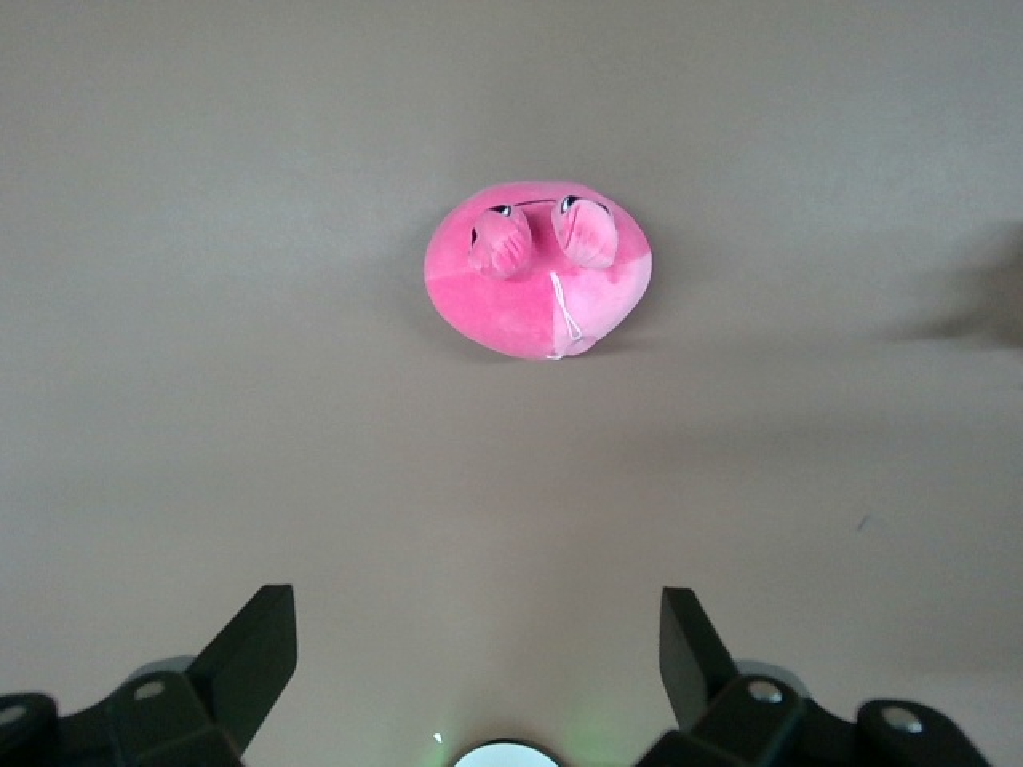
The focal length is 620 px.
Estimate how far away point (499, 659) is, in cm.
68.6
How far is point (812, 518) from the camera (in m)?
0.635
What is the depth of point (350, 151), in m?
0.592
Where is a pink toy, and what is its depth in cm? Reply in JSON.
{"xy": [537, 264], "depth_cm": 45.4}
